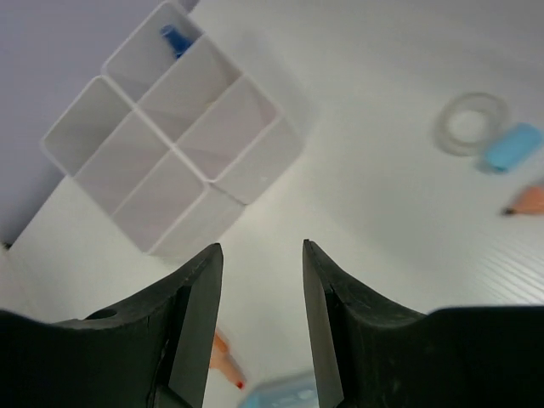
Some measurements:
Input: how far left-right is the blue eraser relative to the hand
Use centimeters.
Output: 19.8 cm right
Input: What is the forward (approach-axis) distance from the jaw tips to the white box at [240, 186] in centimeters?
Output: approximately 14.4 cm
Input: Where is the white box left-right relative to the gripper fingers, and how far in centimeters?
Output: 2.6 cm left
Input: How deep is the blue eraser relative to the fingertips, in the gripper's pointing direction in centimeters?
Output: approximately 12.6 cm
